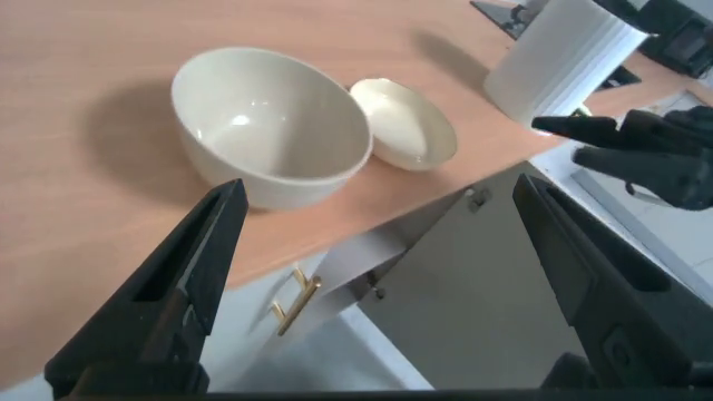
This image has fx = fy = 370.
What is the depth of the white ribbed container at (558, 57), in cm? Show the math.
Physical size ≈ 12.6 cm
Endpoints: (526, 28), (594, 90)
Apparent size = √((594 - 526)² + (90 - 28)²) = 92 px
Distance from the camera = focal length · physical size / apparent size = 370 · 12.6 / 92 = 50.7 cm
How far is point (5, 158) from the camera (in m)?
0.22
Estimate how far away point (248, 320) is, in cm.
42.8
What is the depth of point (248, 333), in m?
0.49
